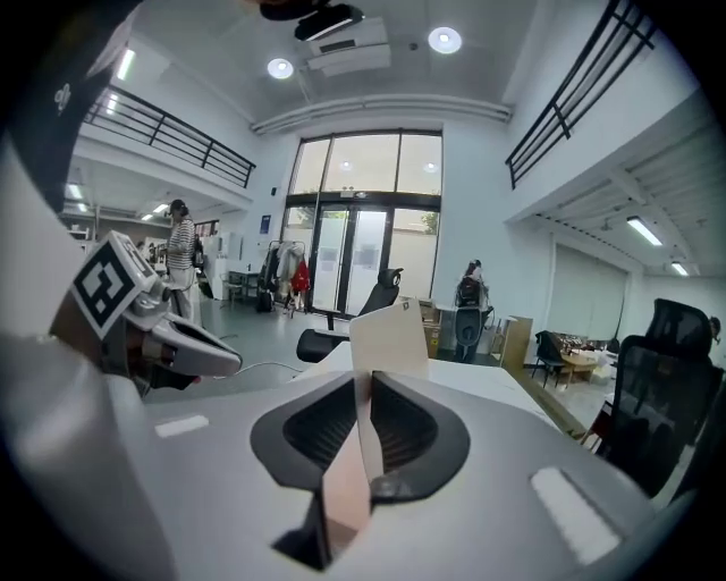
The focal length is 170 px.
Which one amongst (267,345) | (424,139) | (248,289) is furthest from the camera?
(248,289)

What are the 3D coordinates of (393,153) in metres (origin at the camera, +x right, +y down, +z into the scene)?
(0.556, -2.814, 3.046)

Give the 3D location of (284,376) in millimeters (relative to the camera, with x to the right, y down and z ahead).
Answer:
(-773, 835, 1406)

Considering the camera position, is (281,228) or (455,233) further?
(281,228)

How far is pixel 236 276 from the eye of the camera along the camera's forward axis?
11.161ft

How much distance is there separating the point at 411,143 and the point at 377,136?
800 millimetres

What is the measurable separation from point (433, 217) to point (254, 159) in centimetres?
470.2

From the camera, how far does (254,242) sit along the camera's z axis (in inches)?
140.66

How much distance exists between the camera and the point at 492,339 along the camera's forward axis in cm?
236.6

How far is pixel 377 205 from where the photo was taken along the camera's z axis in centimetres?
321.2

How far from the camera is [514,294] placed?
2.39 m

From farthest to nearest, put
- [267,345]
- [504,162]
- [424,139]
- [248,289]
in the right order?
[248,289] > [424,139] > [504,162] > [267,345]

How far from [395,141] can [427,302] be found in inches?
135.73

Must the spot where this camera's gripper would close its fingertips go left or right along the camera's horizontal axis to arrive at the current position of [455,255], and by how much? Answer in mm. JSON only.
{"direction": "right", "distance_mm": 1514}

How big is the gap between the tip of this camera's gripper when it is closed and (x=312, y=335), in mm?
1358

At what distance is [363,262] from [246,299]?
2841 mm

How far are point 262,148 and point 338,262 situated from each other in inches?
156.15

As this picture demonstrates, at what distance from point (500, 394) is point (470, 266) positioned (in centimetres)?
201.0

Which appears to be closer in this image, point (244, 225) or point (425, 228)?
point (425, 228)

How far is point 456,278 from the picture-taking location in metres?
2.69

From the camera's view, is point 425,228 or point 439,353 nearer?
point 439,353

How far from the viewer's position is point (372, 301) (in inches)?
56.94

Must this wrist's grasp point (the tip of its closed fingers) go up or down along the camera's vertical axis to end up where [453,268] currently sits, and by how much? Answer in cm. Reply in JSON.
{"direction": "up", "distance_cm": 37.2}

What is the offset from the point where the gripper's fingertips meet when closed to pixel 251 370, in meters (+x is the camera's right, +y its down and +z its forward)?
(-1.090, 0.741, 1.244)

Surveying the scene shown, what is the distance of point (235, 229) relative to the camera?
3.74 metres

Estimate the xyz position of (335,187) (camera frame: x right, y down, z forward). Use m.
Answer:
(-0.682, -2.157, 3.372)

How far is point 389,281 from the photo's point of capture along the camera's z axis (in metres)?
1.30
